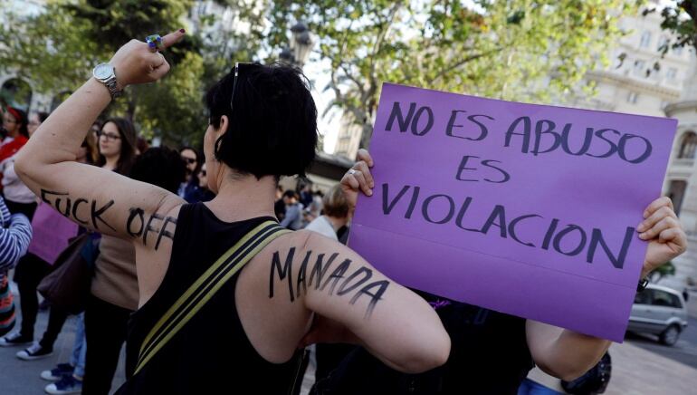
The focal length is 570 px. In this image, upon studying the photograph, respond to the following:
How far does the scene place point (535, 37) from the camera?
47.4 ft

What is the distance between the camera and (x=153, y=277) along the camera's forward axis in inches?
57.2

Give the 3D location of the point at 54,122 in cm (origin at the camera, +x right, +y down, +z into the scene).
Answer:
(-73, -19, 143)

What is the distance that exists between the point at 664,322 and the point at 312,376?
10.9 m

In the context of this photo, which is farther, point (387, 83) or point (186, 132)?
point (186, 132)

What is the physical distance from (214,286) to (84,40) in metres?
25.8

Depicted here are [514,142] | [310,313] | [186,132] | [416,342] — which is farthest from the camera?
[186,132]

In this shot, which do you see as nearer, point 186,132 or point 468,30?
point 468,30

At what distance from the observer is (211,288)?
53.7 inches

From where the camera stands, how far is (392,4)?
13.1 metres

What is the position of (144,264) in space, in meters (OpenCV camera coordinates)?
(-0.53, 0.17, 1.49)

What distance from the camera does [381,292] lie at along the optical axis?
1.22 m

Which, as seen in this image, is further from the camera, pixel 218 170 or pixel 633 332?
pixel 633 332

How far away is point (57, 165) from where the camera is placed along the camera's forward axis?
1.44 meters

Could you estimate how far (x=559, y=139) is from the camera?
1608mm

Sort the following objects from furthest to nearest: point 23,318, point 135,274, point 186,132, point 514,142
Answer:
point 186,132
point 23,318
point 135,274
point 514,142

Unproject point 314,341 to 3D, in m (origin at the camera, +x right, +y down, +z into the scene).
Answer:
(-0.09, 0.38, 1.53)

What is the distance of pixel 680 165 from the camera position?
113 feet

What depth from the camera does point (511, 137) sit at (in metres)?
1.65

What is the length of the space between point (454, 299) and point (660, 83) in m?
64.9

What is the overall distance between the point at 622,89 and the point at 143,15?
49.1 m

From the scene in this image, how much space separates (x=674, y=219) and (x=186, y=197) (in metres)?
4.91

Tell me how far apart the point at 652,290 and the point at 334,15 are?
9831 millimetres
